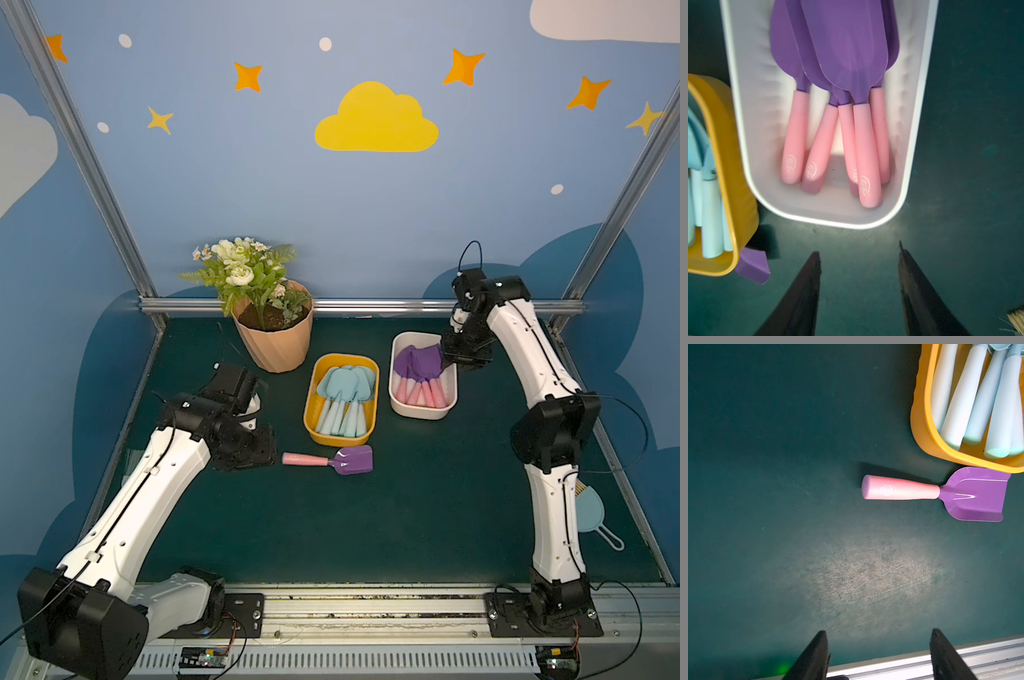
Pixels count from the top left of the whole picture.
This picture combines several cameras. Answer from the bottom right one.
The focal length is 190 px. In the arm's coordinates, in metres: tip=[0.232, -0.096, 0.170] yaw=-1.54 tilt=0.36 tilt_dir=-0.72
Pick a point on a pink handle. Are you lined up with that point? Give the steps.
Pink handle: pixel (933, 493)
Spot straight below the gripper: (850, 535)
Gap right in the picture ≈ 0.108 m
Gap up in the picture ≈ 0.050 m
Picture right, in the arm's axes = (cos(yaw), sin(yaw)) = (cos(-1.54), sin(-1.54)) = (0.031, -1.000)
Picture up, in the arm's axes = (-sin(yaw), cos(yaw)) = (1.000, 0.031)
Move = gap right × picture right + gap up × picture up = 0.108 × (0.031, -1.000) + 0.050 × (1.000, 0.031) = (0.053, -0.106) m
New position = tip + move = (0.232, -0.096) + (0.053, -0.106) = (0.285, -0.202) m
Length of the move = √(0.053² + (-0.106)²) = 0.119 m
Lined up (within 0.02 m)? 0.119 ≥ 0.02, so no
